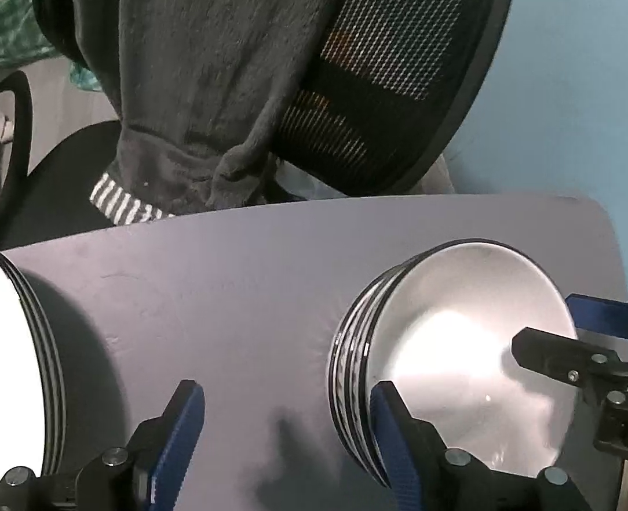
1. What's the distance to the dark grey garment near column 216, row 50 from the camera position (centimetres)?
26.7 cm
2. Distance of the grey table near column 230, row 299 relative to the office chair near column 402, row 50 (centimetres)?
20.1 cm
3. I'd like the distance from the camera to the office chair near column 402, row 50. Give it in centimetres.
21.4 cm
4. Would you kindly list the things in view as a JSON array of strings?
["grey table", "stack of white dishes with dark rims", "another white dish stack at the left edge", "black mesh-backed chair", "dark grey garment", "black and blue gripper fingers", "light blue wall", "green fabric-like item"]
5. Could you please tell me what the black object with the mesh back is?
An office chair
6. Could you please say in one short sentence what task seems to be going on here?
A gripper seems to be handling or stacking dark-rimmed dishes on a table.
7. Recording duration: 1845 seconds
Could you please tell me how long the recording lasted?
1845 seconds
